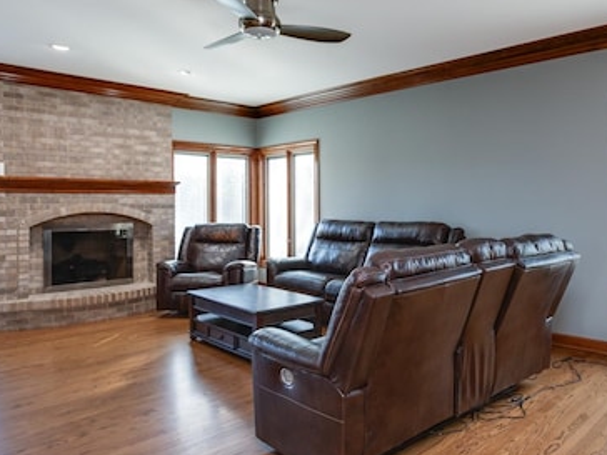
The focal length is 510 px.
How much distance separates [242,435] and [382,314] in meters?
1.35

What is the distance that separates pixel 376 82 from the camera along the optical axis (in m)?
5.92

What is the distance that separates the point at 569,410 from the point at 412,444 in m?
1.09

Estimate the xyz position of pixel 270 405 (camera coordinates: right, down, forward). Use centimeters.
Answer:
(-14, 90, 268)

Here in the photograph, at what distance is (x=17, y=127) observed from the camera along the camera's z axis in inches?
240

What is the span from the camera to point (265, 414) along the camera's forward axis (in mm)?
2727

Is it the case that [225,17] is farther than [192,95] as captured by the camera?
No

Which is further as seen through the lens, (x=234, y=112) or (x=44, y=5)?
(x=234, y=112)

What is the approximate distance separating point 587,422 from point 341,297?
6.08 ft

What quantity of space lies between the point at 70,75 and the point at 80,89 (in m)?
0.18

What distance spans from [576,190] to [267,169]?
4.87 meters

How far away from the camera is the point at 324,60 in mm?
5172

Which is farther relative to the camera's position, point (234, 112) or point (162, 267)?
point (234, 112)

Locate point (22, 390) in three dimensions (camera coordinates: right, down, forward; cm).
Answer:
(-190, 113, 397)

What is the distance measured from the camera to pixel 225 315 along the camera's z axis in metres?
4.36

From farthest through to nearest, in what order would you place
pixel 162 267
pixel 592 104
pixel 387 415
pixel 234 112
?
pixel 234 112
pixel 162 267
pixel 592 104
pixel 387 415

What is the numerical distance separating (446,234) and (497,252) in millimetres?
2329

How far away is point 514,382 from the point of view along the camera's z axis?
321 cm

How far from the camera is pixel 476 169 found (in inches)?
195

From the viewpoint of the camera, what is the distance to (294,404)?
8.25 ft

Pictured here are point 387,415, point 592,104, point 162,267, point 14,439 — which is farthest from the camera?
point 162,267

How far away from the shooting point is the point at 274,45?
477 centimetres

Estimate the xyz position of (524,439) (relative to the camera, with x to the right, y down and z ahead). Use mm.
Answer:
(1231, 1178, 2690)
